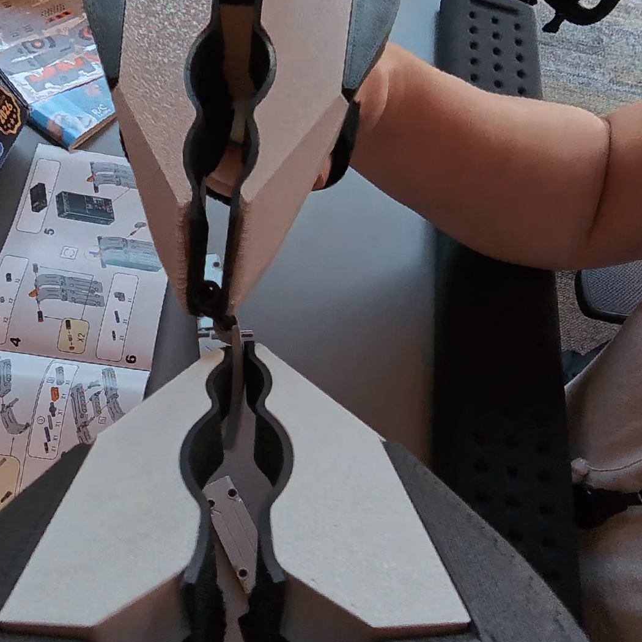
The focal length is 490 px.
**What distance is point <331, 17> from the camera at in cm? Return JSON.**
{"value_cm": 15.1}

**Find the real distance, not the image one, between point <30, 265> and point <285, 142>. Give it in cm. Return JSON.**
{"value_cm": 29.4}

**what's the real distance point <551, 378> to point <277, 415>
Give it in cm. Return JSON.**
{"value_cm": 34.3}

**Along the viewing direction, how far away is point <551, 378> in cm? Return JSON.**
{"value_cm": 39.4}

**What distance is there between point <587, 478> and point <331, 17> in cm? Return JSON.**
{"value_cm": 35.4}

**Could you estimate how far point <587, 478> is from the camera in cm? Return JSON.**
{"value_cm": 37.6}

